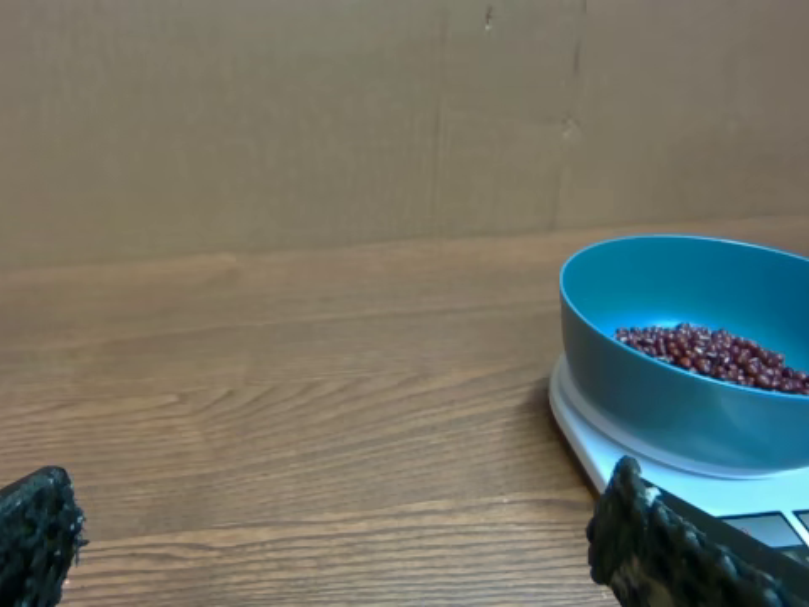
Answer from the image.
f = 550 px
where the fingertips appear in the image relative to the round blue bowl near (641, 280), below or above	below
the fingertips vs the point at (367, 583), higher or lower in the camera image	higher
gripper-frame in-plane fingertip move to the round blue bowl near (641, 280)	right 20.1 cm, down 7.5 cm
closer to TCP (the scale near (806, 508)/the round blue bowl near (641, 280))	the scale
